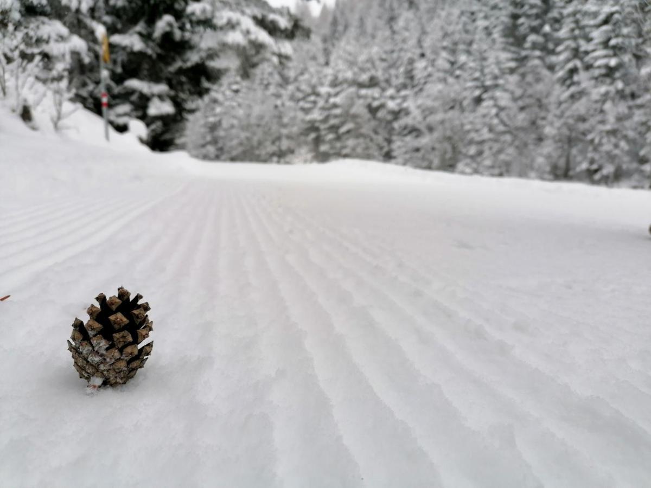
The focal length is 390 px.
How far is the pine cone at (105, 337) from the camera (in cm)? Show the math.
Edges: (120, 286), (120, 385)
Real size ≈ 27.4 cm
Apparent size = 385 - 286 = 99 px
Depth = focal length · real size / apparent size = 390 · 27.4 / 99 = 107.9 cm
